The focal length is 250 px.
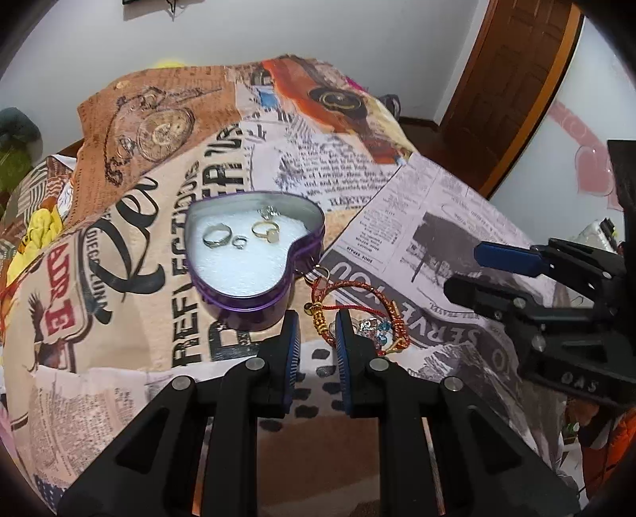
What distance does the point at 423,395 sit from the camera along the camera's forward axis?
63 mm

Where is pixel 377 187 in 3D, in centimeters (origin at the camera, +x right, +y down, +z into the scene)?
(6.4, -7.5, 25.3)

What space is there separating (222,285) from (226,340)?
0.034m

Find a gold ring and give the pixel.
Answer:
[265, 231]

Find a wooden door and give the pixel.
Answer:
(513, 92)

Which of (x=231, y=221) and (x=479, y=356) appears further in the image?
(x=231, y=221)

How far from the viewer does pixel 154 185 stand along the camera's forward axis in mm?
230

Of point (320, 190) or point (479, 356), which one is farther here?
point (320, 190)

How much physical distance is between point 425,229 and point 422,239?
0.58 inches

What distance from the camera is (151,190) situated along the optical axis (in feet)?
0.737

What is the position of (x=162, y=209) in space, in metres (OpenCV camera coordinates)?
(-0.158, -0.047, 0.209)

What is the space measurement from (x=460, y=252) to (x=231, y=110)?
42.0 cm

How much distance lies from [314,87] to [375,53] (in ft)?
3.677

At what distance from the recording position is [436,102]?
1.663 m

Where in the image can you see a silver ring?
[217,236]

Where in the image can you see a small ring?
(239, 241)

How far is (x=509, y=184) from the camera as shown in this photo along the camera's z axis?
879mm

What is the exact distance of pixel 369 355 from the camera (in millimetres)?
85

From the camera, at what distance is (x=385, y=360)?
78 mm

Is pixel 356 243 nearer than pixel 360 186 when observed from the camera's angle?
Yes

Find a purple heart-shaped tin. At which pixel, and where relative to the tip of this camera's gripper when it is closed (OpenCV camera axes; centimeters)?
[254,296], offset (-3.2, -1.4, -1.2)

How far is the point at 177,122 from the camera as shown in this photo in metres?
0.377
